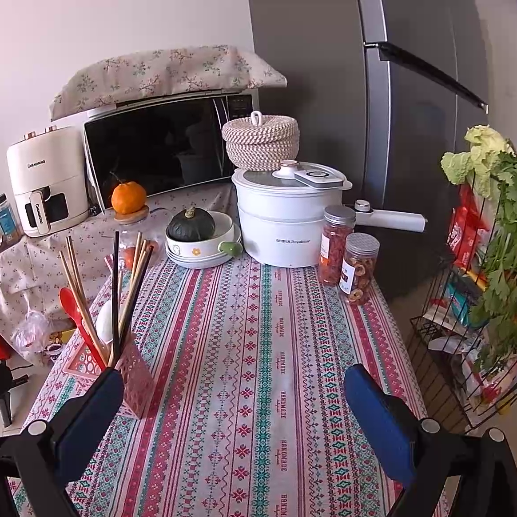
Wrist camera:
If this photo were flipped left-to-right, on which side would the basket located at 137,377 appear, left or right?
right
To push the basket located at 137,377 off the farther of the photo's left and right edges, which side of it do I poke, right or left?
left
